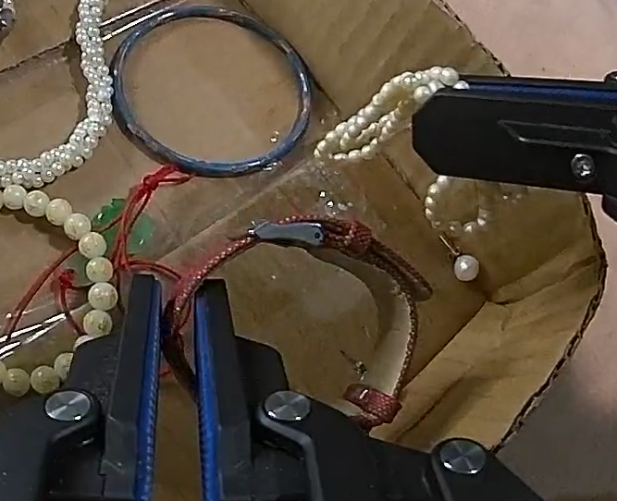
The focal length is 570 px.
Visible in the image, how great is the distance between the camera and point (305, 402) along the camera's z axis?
0.09 metres

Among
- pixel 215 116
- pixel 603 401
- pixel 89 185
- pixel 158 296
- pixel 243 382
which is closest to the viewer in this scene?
pixel 243 382

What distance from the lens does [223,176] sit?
181 millimetres

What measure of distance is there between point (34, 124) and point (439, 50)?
131 mm

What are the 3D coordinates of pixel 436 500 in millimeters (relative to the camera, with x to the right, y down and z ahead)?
(19, 35, 73)

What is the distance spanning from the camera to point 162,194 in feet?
0.57

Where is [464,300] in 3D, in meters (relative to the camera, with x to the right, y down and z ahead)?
(0.055, 0.019, 0.195)

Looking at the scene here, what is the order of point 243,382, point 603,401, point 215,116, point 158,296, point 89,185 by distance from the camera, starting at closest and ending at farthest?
1. point 243,382
2. point 158,296
3. point 89,185
4. point 215,116
5. point 603,401

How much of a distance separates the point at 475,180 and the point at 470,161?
0.01m

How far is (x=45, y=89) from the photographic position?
16.8 centimetres

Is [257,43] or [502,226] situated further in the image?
[257,43]

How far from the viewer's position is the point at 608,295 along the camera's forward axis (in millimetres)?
233

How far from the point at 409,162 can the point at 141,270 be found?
98 mm

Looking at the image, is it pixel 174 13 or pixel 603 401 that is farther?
pixel 603 401

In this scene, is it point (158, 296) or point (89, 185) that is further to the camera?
point (89, 185)

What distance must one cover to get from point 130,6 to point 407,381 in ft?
0.54

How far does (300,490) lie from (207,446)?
15mm

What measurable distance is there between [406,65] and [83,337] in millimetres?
129

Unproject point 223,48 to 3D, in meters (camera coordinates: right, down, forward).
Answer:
(-0.030, -0.074, 0.198)

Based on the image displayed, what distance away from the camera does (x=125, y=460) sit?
73 millimetres

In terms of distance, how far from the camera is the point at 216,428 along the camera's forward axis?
8.1cm

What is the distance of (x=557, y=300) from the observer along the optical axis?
0.16 m

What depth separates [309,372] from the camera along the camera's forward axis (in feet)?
0.56
